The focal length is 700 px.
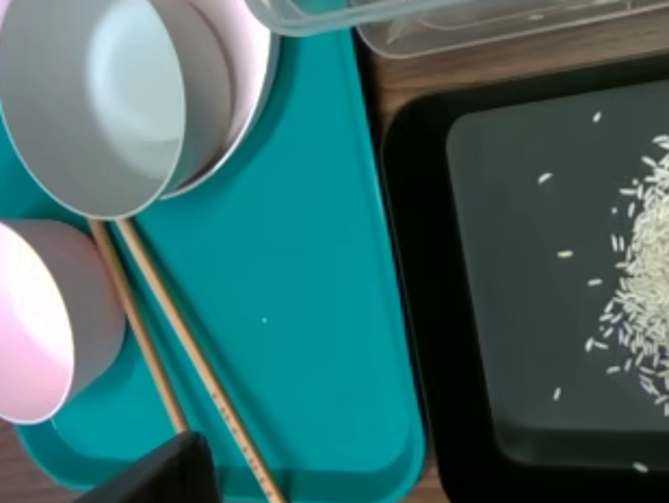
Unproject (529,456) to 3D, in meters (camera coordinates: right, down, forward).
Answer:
(0.091, 0.096, 0.323)

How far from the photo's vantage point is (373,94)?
325 millimetres

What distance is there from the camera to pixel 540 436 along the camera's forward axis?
31.8cm

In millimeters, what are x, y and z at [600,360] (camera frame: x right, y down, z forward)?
(115, 48, 292)

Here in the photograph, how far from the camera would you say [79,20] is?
15.21 inches

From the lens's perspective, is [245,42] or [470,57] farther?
[245,42]

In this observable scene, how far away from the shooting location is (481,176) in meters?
0.303

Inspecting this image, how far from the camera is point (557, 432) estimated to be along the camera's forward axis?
31.3cm

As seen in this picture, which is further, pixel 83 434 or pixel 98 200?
pixel 83 434

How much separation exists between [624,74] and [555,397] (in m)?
0.146

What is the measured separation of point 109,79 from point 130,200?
0.072m

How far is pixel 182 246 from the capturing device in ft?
1.347

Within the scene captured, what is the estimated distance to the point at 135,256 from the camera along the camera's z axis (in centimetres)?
41.8

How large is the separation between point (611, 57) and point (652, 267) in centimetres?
8.7

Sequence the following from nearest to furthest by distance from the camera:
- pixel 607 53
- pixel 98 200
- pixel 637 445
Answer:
pixel 607 53, pixel 637 445, pixel 98 200

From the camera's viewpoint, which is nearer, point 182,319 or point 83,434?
point 182,319

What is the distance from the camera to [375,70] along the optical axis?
1.056 feet

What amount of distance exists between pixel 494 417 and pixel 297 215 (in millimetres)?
138

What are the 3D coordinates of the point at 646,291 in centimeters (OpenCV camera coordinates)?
(12.8, 1.7, 27.4)

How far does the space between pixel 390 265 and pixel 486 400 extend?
0.077 meters

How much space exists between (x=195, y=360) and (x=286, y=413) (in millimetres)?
57

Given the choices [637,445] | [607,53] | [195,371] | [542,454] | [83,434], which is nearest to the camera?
[607,53]

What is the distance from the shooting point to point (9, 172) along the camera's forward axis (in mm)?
476
